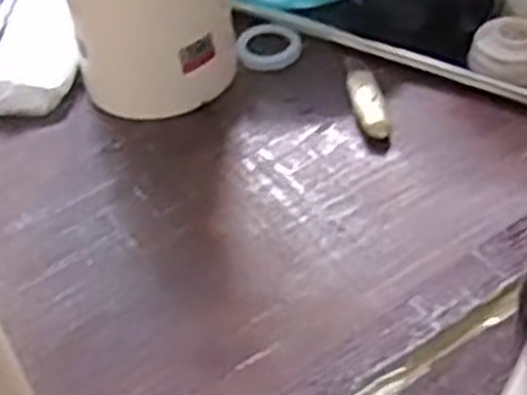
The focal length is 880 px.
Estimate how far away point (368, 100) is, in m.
0.690
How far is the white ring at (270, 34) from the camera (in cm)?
76.3
